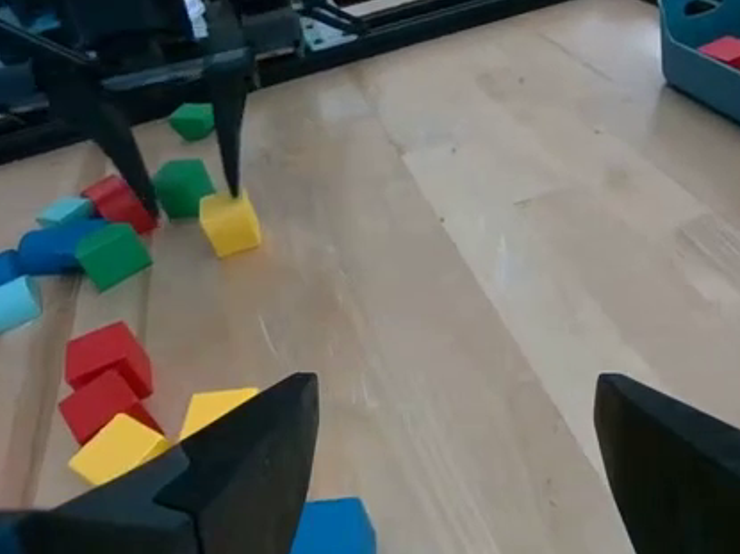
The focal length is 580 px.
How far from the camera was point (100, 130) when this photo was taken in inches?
13.51

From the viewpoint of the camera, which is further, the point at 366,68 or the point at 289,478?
the point at 366,68

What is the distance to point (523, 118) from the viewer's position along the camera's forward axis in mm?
436

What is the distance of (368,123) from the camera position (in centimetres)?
48.4

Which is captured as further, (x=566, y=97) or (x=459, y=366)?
(x=566, y=97)

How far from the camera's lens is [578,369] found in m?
0.256

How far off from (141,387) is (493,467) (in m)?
0.179

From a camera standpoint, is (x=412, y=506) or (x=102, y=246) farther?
(x=102, y=246)

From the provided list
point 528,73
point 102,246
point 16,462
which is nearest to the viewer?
point 16,462

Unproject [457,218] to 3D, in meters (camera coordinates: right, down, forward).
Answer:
(0.055, -0.036, 0.361)

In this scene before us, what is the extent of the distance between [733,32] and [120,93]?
0.442m

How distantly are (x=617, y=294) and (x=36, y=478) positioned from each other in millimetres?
293

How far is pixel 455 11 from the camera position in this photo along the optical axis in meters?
0.598

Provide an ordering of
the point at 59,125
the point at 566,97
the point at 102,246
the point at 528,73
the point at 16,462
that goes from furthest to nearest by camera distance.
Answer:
the point at 59,125, the point at 528,73, the point at 566,97, the point at 102,246, the point at 16,462

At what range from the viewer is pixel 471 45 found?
56.6 centimetres

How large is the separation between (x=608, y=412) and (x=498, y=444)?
14.7 cm

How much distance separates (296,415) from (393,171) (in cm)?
34.2

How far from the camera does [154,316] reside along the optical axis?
1.154 ft

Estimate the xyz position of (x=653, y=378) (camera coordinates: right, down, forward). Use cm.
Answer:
(12.3, 4.4, 24.4)

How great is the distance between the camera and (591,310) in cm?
28.0

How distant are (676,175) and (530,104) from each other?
0.466 feet

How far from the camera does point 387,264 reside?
342 mm

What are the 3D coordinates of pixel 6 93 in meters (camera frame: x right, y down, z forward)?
(-0.196, -0.099, 0.326)
